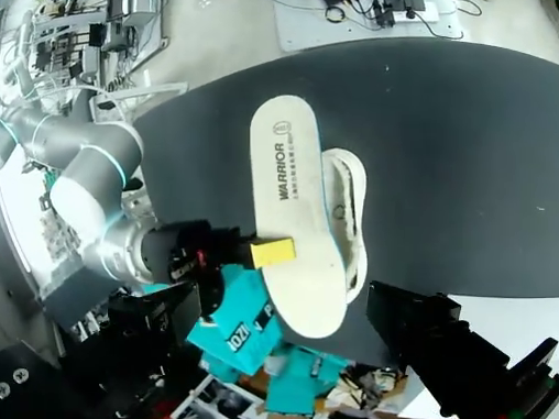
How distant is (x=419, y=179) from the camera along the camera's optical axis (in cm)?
26.7

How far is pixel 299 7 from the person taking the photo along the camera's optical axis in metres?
0.730

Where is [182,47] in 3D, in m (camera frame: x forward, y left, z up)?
(1.210, 0.674, 1.109)

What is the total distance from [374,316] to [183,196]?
0.547 m

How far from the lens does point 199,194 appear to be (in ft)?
1.679

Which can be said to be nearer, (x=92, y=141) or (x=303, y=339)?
(x=92, y=141)

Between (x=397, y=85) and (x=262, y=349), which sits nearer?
(x=397, y=85)

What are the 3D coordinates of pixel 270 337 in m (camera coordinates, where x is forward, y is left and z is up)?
(0.550, 0.025, -0.338)

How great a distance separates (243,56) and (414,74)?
1123 mm

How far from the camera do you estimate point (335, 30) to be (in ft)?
2.383

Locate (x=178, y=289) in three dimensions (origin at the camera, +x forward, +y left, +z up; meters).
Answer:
(0.092, 0.045, -0.036)

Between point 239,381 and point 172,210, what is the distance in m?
2.248

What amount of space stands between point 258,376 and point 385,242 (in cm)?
237.0

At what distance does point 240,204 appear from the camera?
45.5cm

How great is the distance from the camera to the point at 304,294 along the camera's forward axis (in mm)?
224

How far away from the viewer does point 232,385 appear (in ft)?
6.231

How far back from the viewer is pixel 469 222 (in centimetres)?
24.7

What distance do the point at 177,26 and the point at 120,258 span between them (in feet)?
5.606

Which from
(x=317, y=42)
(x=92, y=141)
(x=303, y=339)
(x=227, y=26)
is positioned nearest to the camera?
(x=92, y=141)

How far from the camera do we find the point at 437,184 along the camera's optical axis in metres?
0.256

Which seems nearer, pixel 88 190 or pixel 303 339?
pixel 88 190

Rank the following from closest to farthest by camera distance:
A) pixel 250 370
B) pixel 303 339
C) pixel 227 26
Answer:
pixel 250 370 < pixel 303 339 < pixel 227 26

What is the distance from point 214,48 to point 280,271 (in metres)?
1.406
